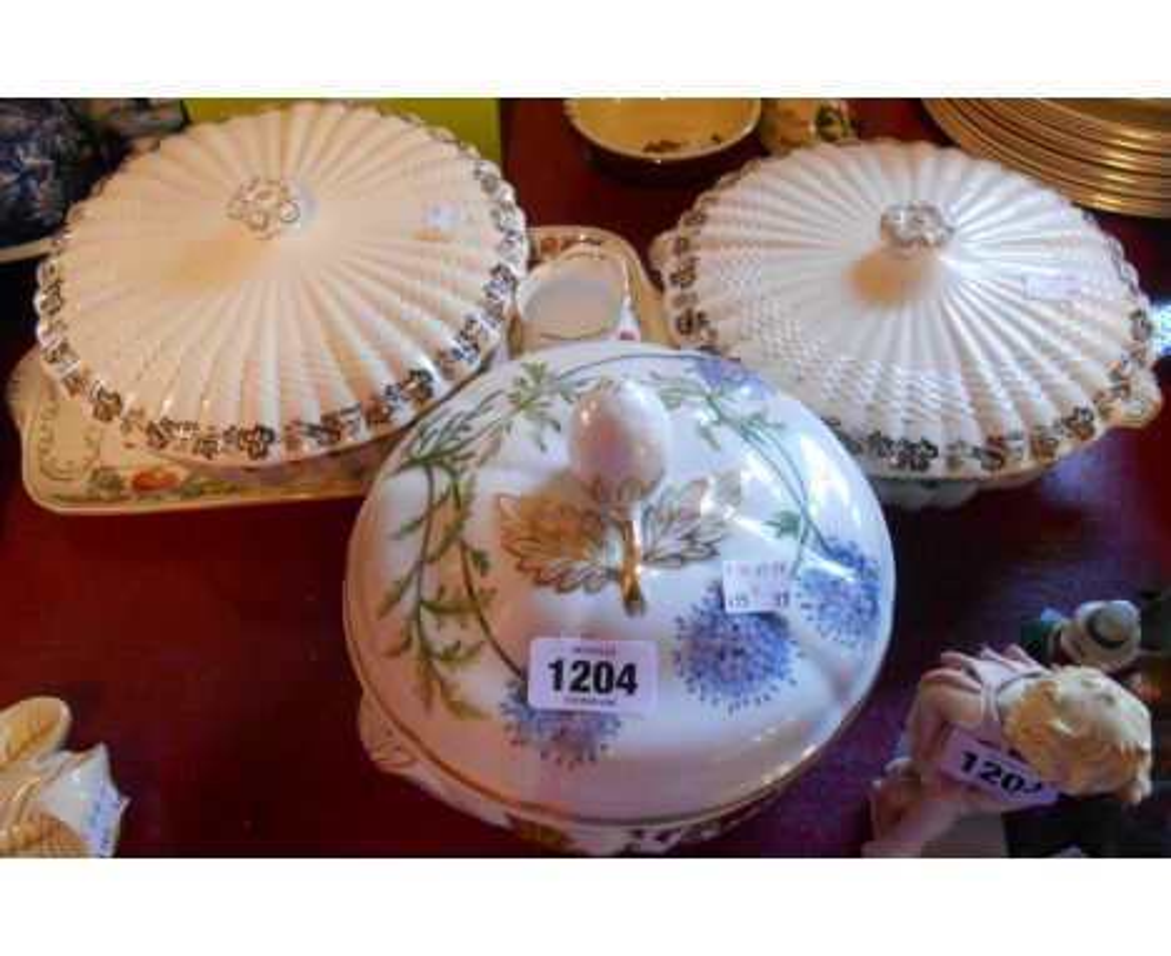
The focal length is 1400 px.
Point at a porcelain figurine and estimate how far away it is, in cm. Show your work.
Pixel: (1007, 747)
Edge pixels: (871, 794), (1142, 706)
Apparent span = √((1142 - 871)² + (794 - 706)²) = 285 px
Actual span ≈ 10.8 cm
Distance from the camera = focal length · actual span / apparent span = 1400 · 10.8 / 285 = 53.1 cm
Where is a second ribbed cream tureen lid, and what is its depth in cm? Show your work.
Pixel: (919, 304)
Edge pixels: (674, 233), (1154, 384)
Apparent span = √((1154 - 674)² + (384 - 233)²) = 503 px
Actual span ≈ 24.6 cm
Distance from the camera = focal length · actual span / apparent span = 1400 · 24.6 / 503 = 68.5 cm
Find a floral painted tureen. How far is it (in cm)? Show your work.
Pixel: (616, 599)
Edge pixels: (356, 659), (887, 534)
Apparent span = √((887 - 356)² + (659 - 534)²) = 546 px
Actual span ≈ 20.8 cm
Distance from the camera = focal length · actual span / apparent span = 1400 · 20.8 / 546 = 53.3 cm
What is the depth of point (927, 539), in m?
0.750
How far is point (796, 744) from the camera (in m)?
0.529
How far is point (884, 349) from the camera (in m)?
0.667
